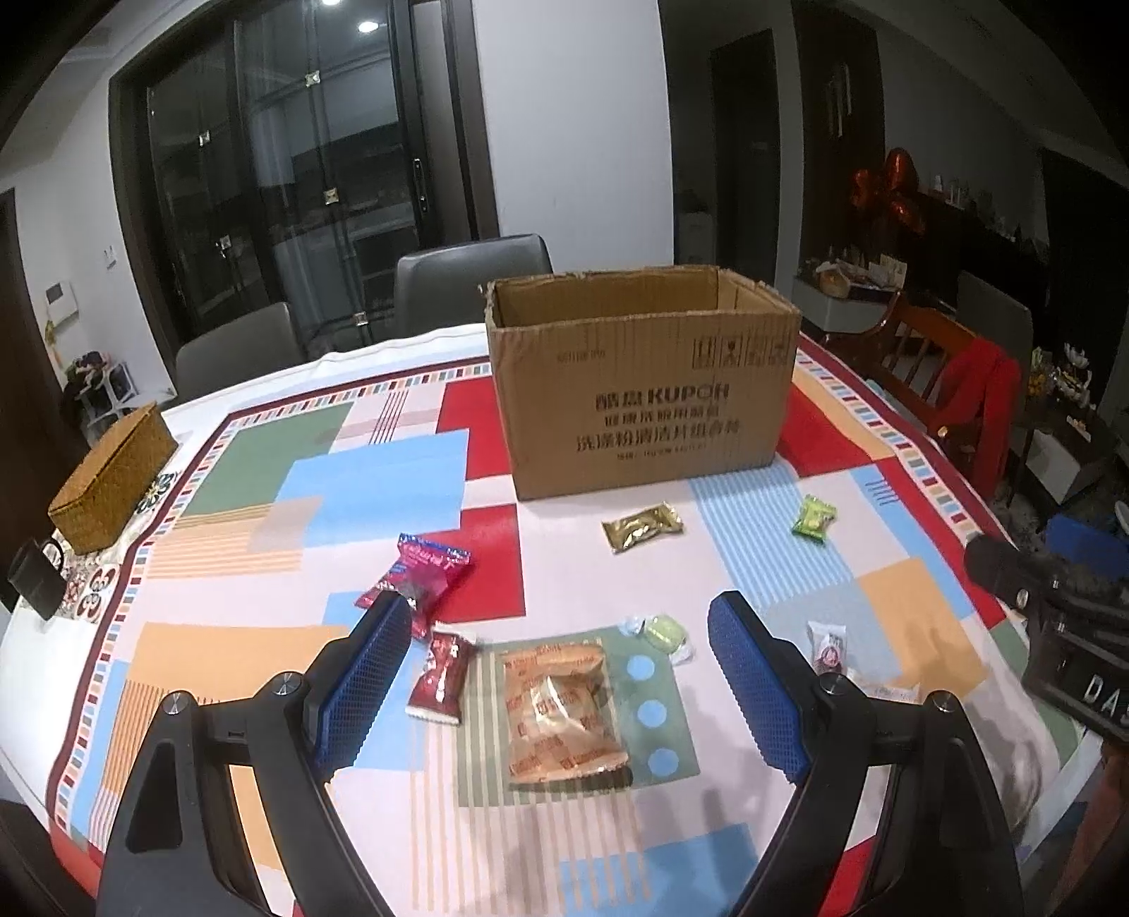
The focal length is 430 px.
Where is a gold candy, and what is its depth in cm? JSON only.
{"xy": [625, 533], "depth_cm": 32.2}
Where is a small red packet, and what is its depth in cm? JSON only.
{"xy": [429, 568], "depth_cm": 29.3}
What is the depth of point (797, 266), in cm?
211.8
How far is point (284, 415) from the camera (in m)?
0.56
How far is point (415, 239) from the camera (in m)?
1.34
